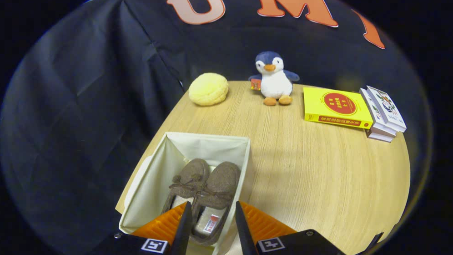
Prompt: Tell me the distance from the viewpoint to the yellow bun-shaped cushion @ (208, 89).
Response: 532mm

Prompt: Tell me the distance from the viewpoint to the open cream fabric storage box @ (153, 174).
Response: 303mm

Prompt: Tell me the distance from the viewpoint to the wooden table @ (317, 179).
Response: 320mm

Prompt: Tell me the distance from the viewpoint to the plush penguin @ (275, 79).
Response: 449mm

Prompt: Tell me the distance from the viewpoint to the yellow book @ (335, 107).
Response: 368mm

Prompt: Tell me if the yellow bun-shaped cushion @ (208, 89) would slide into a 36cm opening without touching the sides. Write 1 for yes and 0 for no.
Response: 1

